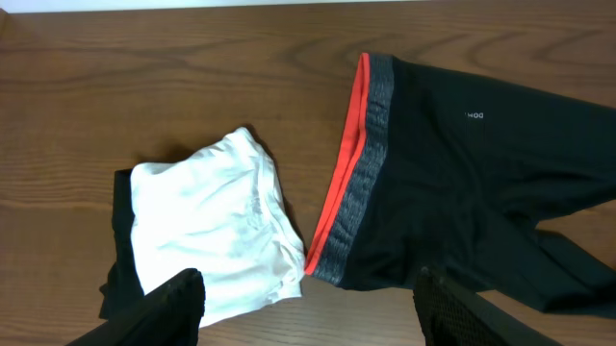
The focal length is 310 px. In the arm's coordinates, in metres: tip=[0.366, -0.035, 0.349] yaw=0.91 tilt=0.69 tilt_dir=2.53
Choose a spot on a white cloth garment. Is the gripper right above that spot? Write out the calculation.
White cloth garment: pixel (213, 227)
Going straight down, the gripper lands at: (320, 255)
Offset right in the image ~ -0.133 m
Offset up in the image ~ 0.035 m
Image right, in the arm's axes = (cos(yaw), sin(yaw)) = (cos(0.91), sin(0.91)) = (0.614, 0.790)
Image up, in the arm's axes = (-sin(yaw), cos(yaw)) = (-0.790, 0.614)
Move = offset right * image right + offset up * image up = -0.133 * (0.614, 0.790) + 0.035 * (-0.790, 0.614) = (-0.109, -0.084) m
Goal = tip + move = (0.366, -0.035) + (-0.109, -0.084) = (0.257, -0.119) m
Distance to move = sqrt((-0.109)**2 + (-0.084)**2) = 0.138 m
Lined up (within 0.02 m)? 0.138 >= 0.02, so no
